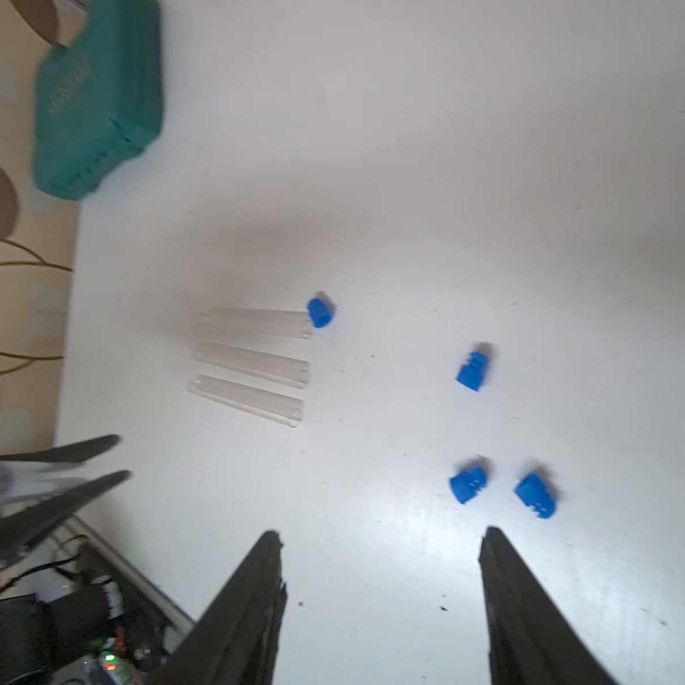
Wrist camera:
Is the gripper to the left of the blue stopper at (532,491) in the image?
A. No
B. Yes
B

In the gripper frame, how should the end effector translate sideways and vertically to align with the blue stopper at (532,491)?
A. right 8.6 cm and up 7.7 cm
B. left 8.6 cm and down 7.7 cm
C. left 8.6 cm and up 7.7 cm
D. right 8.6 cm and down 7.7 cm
D

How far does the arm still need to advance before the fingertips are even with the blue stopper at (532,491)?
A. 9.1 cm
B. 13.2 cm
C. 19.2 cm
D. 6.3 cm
A

